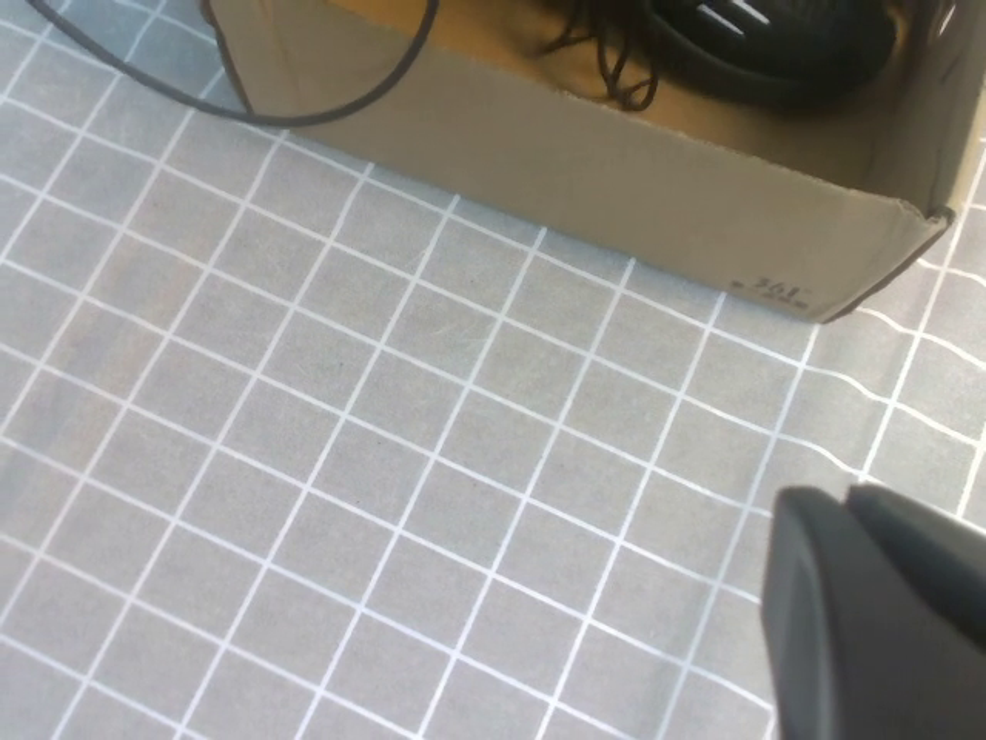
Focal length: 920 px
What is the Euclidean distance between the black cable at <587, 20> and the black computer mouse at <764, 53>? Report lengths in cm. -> 9.9 centimeters
